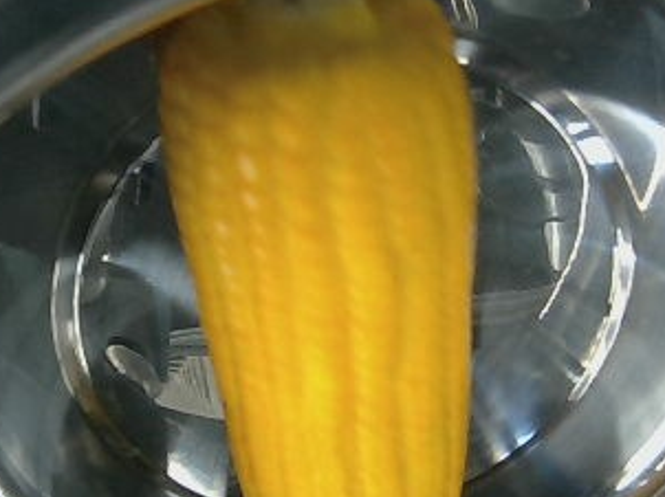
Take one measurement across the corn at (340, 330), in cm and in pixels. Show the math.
Physical size: about 4.6 cm
Edges: (210, 353), (470, 308)
Size in the image = sqrt((470 - 210)^2 + (353 - 308)^2) = 264 px
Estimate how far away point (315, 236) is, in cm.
15.8
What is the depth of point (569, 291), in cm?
24.7
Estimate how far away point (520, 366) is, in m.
0.253
